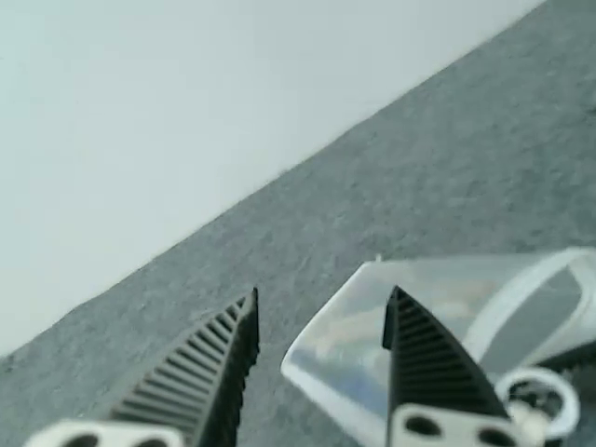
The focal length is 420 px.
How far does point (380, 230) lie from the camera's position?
0.380 m

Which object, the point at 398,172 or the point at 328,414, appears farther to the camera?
the point at 398,172

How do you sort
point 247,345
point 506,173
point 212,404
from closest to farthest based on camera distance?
point 212,404 → point 247,345 → point 506,173

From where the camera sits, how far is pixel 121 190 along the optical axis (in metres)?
0.430

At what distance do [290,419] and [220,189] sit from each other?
266 millimetres

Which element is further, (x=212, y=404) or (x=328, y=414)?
(x=328, y=414)

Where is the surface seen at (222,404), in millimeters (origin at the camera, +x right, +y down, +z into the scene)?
(-15, 37, 87)

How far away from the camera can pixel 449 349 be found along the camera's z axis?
0.092m

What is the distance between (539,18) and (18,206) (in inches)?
24.49

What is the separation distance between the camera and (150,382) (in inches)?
3.37

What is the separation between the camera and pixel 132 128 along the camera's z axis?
413mm

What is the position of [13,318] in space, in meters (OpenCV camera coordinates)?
(-0.290, 0.095, 0.432)

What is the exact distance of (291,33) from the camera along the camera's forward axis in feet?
1.461

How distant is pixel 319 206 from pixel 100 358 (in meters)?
0.257

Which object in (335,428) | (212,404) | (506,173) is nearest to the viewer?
(212,404)

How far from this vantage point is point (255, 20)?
425 mm

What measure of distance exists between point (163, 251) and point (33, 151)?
157 millimetres

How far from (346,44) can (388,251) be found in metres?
0.257

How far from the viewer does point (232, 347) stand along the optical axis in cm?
9.9

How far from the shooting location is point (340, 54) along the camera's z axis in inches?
18.89

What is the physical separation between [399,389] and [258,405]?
262 mm

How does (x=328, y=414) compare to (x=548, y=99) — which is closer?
(x=328, y=414)

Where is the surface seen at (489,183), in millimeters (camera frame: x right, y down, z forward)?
(170, -37, 372)
